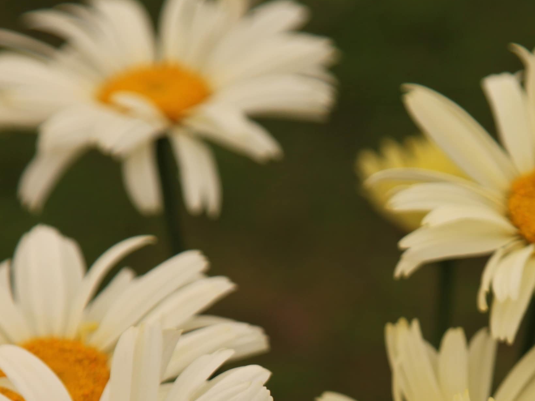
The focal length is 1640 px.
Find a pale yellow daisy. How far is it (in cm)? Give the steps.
Pixel: (400, 160)
Edge pixels: (369, 200), (434, 142)
Size in the image = √((434 − 369)² + (200 − 142)²) = 87 px
True size ≈ 2.2 cm
Depth = focal length × true size / size in the image = 1640 × 2.2 / 87 = 41.5 cm
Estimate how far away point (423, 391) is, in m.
0.307
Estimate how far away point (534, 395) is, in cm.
30.5
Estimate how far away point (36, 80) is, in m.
0.392
